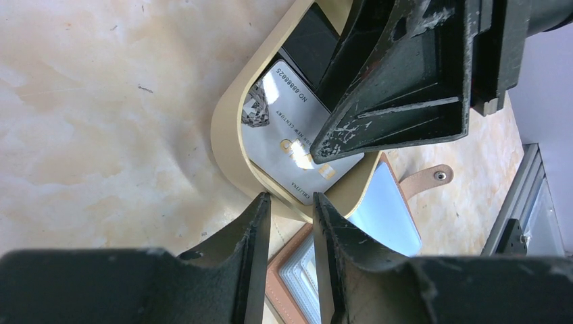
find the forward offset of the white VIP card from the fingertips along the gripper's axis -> Around 5.1 cm.
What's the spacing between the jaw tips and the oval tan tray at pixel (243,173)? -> Around 2.8 cm.
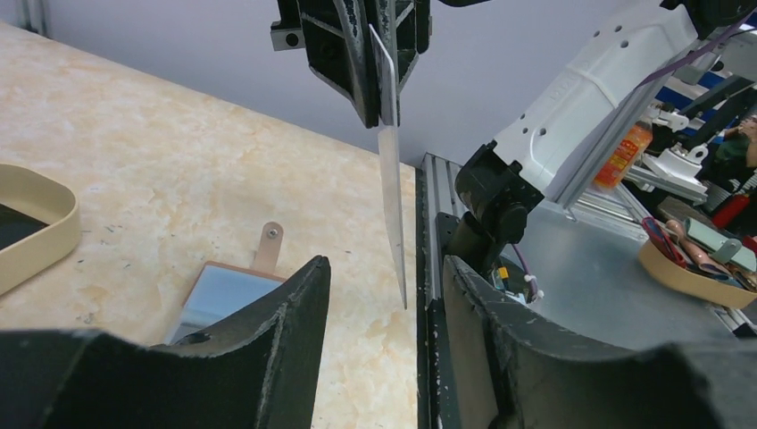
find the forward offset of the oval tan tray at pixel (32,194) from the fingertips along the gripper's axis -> Around 14.4 cm.
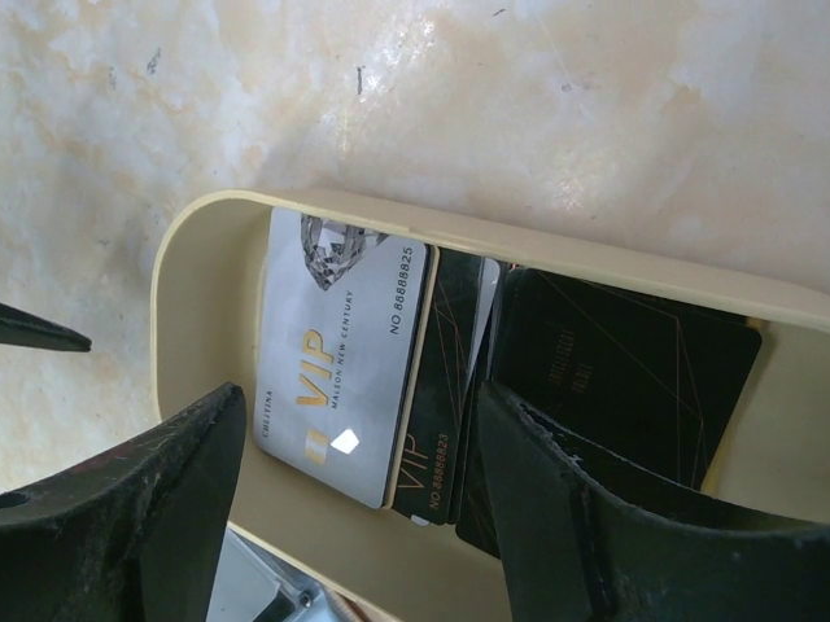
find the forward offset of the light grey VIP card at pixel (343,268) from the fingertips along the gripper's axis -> Around 3.4 cm.
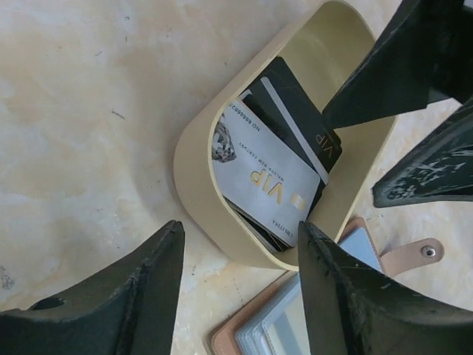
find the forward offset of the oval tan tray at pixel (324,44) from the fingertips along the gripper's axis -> Around 18.8 cm.
